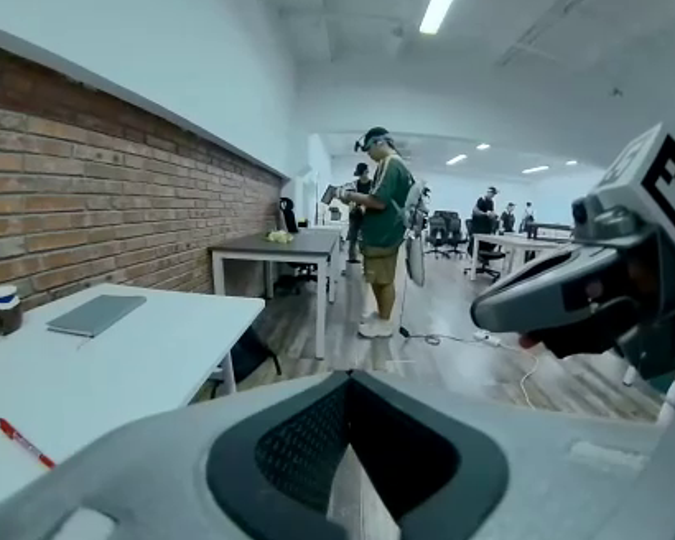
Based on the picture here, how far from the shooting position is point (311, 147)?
10.585 ft

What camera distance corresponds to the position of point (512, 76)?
98.70 inches

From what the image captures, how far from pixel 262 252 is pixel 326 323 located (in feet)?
3.270

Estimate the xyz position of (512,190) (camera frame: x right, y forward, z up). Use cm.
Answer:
(334.9, 396.5, 148.8)

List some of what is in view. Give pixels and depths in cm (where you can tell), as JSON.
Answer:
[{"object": "desk", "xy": [158, 353], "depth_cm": 37.9}, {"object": "red pen", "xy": [27, 443]}]

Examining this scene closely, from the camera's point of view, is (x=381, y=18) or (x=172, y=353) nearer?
(x=172, y=353)

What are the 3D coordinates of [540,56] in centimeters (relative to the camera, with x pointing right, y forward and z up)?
(303.2, 225.5, 315.0)

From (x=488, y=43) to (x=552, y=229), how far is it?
9.296 feet

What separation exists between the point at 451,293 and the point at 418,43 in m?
3.390

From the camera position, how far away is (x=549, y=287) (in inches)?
4.87

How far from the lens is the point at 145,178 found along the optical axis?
93.7cm

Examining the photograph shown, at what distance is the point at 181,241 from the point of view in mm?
1275

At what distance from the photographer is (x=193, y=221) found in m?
1.366

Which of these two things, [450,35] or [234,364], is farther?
[450,35]

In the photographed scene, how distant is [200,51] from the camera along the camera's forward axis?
92.2cm

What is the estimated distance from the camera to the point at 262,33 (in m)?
1.559

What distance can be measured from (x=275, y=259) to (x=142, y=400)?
132.2cm

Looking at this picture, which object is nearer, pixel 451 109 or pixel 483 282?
pixel 451 109
